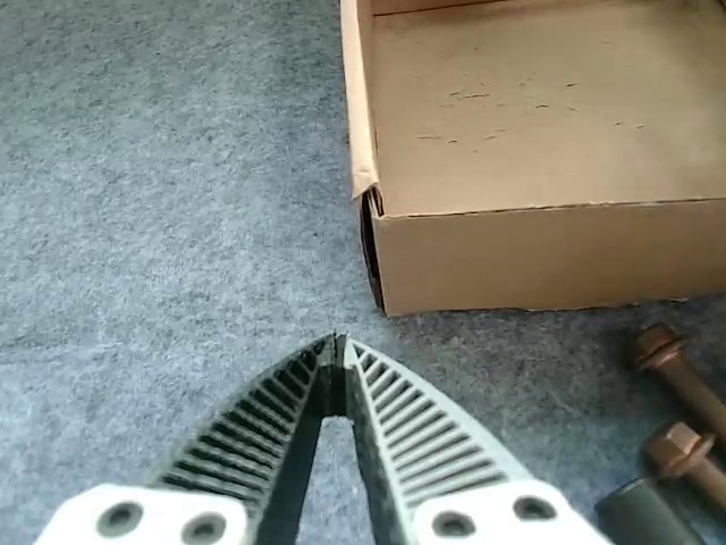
<question>distance the spot at (492, 286) and the spot at (48, 81)
[inches] No need to be exact. Reply in plain English.</question>
<answer>Around 9in.</answer>
<question>Let me know the depth of the spot at (287, 479). [inches] No need to be exact. Reply in plain English.</question>
<answer>Roughly 4in from the viewpoint.</answer>
<question>Is the spot at (267, 174) farther from the camera than the box seen at (545, 261), or is it the other way around? Reply in plain English.</question>
<answer>It would be the spot at (267, 174).</answer>
<question>How far from the camera would you say the sleeve seen at (635, 504) is? [inches] No need to be exact. Reply in plain English.</question>
<answer>Depth: 5in.</answer>
<question>Which is nearer in depth, the spot at (504, 442) or the spot at (87, 316)? Reply in plain English.</question>
<answer>The spot at (504, 442) is nearer the lens.</answer>
